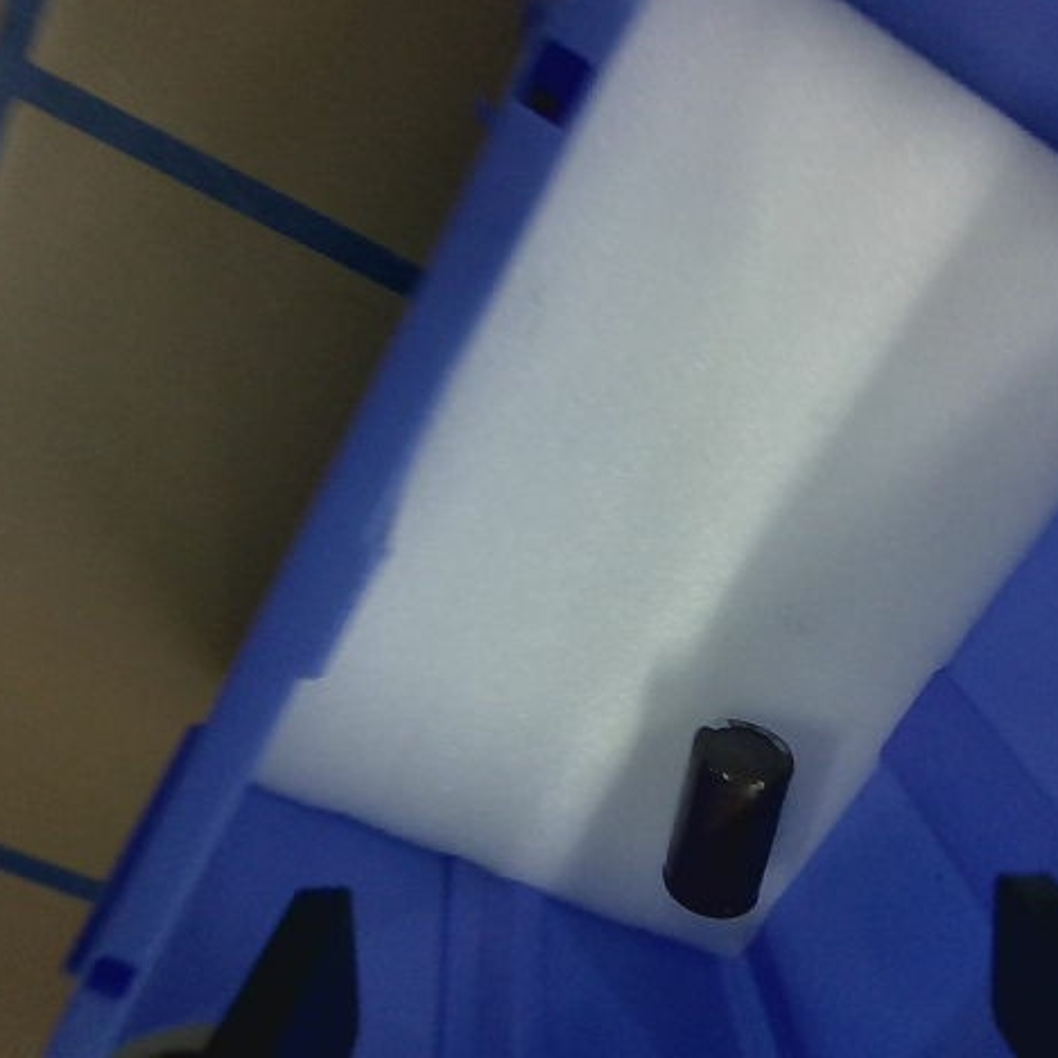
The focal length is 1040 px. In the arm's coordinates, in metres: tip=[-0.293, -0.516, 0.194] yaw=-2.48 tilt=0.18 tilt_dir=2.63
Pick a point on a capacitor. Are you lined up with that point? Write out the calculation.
Capacitor: pixel (742, 765)
Going straight down, the gripper lands at: (587, 557)
Gap right in the picture ≈ 0.049 m
Gap up in the picture ≈ -0.069 m
Picture right, in the arm's axes = (cos(yaw), sin(yaw)) = (cos(-2.48), sin(-2.48)) = (-0.789, -0.614)
Picture up, in the arm's axes = (-sin(yaw), cos(yaw)) = (0.614, -0.789)
Move = gap right * picture right + gap up * picture up = 0.049 * (-0.789, -0.614) + (-0.069) * (0.614, -0.789) = (-0.081, 0.024) m
Goal = tip + move = (-0.293, -0.516) + (-0.081, 0.024) = (-0.374, -0.492) m
Length of the move = sqrt((-0.081)^2 + 0.024^2) = 0.084 m
Lined up (within 0.02 m)? 0.084 >= 0.02, so no
